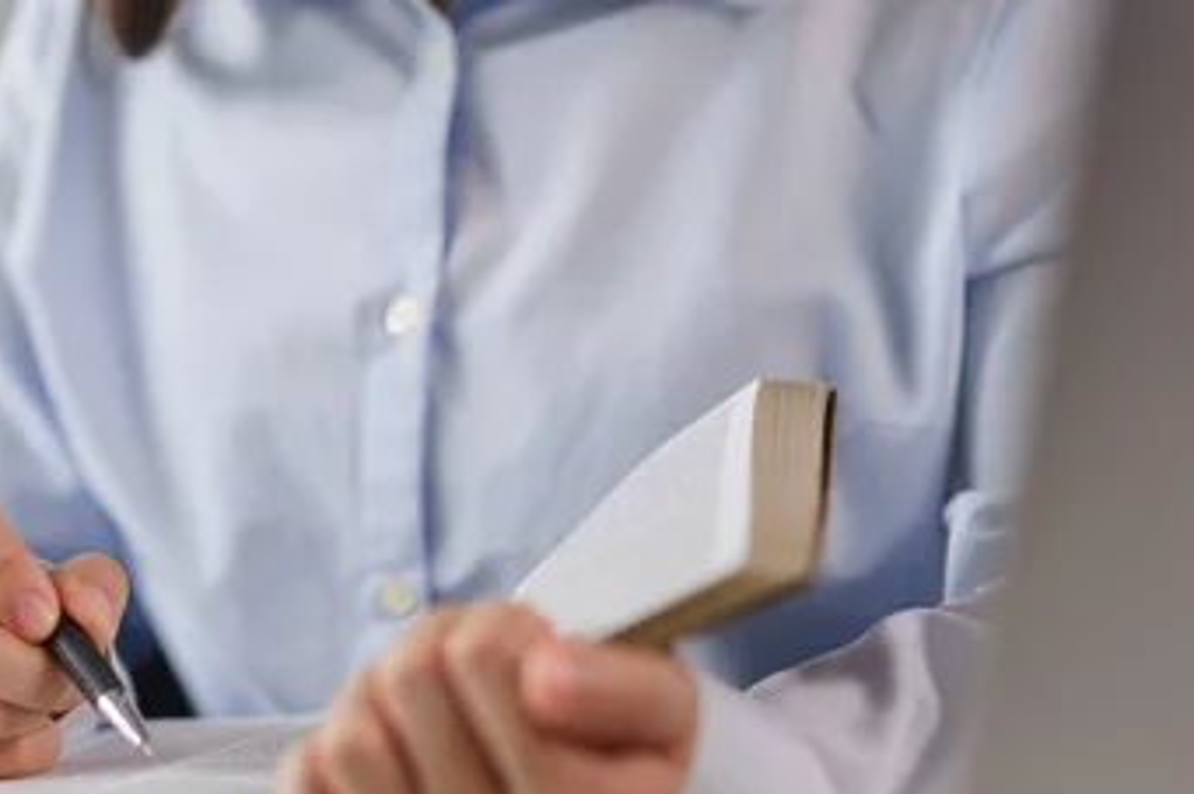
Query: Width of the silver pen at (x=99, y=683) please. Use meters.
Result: 0.010
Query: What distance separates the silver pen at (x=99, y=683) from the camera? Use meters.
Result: 0.812
